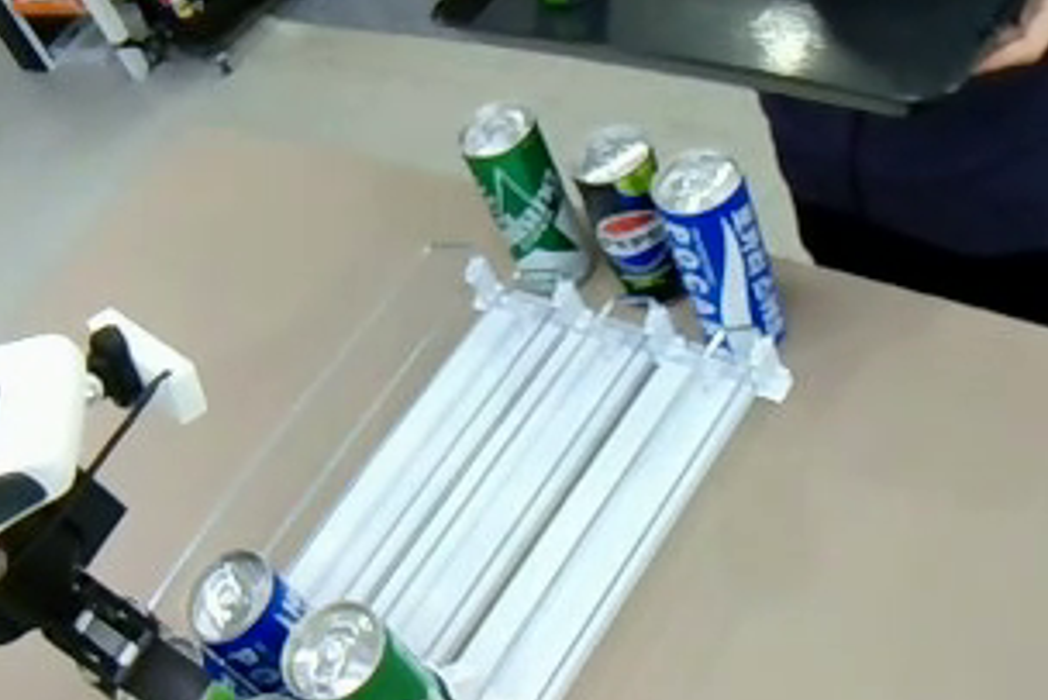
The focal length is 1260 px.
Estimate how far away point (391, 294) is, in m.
0.987
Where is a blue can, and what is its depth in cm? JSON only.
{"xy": [704, 198], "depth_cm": 68.3}
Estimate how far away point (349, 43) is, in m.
2.591
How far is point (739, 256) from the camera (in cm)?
71.0
